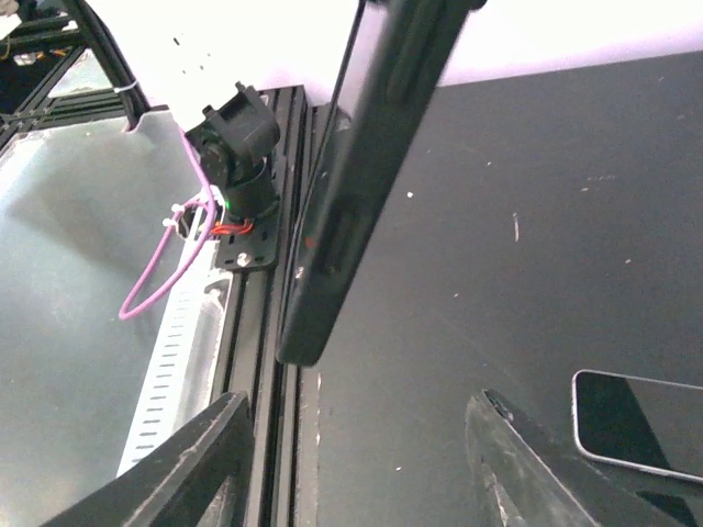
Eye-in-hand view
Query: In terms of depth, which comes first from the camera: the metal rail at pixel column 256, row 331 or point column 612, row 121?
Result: metal rail at pixel column 256, row 331
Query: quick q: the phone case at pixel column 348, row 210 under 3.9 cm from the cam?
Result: no
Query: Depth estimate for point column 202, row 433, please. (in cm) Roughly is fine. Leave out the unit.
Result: 8
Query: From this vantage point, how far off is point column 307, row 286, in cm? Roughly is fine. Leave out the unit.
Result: 10
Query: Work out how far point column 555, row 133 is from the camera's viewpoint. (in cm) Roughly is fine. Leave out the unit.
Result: 57
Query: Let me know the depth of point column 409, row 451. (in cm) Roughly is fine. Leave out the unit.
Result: 34
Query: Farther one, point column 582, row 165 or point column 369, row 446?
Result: point column 582, row 165
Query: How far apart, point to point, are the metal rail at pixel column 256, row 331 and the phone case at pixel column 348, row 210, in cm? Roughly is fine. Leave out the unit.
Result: 37
